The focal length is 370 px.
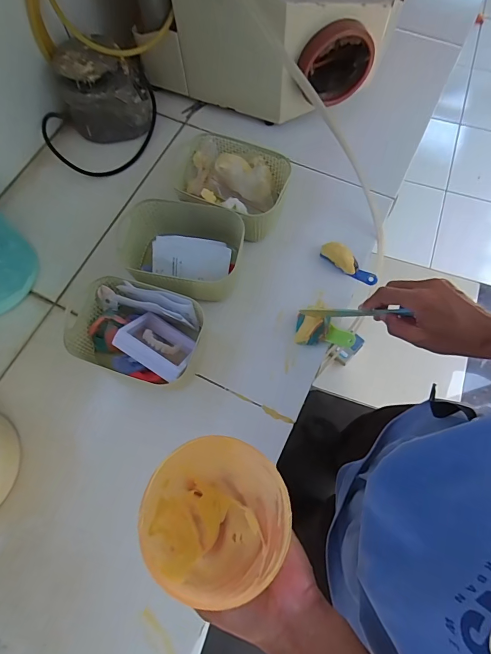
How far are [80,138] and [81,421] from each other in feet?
1.683

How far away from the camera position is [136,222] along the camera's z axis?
1.789 feet

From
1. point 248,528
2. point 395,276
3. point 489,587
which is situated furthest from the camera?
point 395,276

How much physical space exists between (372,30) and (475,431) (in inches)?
22.82

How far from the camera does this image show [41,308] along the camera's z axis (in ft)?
1.878

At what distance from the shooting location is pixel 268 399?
1.686 ft

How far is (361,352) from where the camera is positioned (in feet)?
4.273

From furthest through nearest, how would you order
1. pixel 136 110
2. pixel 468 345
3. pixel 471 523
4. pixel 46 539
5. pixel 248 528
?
pixel 136 110, pixel 46 539, pixel 468 345, pixel 248 528, pixel 471 523

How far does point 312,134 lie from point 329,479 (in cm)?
93.7

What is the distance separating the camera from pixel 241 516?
0.348 meters

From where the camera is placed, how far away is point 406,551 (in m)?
0.287

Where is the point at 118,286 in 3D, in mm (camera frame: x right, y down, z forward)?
(-168, -54, 495)

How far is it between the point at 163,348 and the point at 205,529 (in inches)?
8.73

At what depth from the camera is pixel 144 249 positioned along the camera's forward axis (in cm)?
56.9

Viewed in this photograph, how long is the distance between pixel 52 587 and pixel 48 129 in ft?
2.359

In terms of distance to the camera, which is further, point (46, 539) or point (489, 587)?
point (46, 539)

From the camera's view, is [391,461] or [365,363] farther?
[365,363]

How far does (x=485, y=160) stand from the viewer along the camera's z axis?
5.713 feet

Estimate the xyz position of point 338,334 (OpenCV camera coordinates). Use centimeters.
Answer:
(13.2, 1.0, 53.0)

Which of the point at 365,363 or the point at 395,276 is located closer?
the point at 365,363

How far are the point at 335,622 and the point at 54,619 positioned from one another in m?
0.351

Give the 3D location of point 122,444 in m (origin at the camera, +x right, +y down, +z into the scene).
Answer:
(-0.165, 0.158, 0.503)

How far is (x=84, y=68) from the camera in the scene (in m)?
0.589
